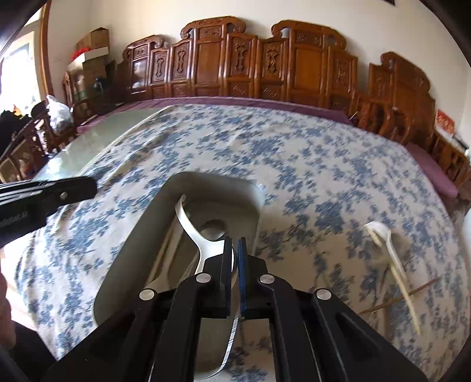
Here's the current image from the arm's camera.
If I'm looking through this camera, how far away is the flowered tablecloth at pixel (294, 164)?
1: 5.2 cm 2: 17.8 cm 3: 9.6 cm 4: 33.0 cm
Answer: 4: 33.0 cm
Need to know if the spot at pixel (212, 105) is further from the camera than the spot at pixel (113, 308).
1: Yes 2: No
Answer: 1: Yes
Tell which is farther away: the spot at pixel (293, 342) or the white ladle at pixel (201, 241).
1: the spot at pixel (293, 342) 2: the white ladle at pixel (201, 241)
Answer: 2: the white ladle at pixel (201, 241)
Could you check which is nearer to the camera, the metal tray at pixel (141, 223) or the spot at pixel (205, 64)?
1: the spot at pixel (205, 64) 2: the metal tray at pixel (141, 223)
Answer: 2: the metal tray at pixel (141, 223)
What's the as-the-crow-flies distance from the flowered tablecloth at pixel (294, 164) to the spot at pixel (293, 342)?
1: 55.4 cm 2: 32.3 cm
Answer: 2: 32.3 cm
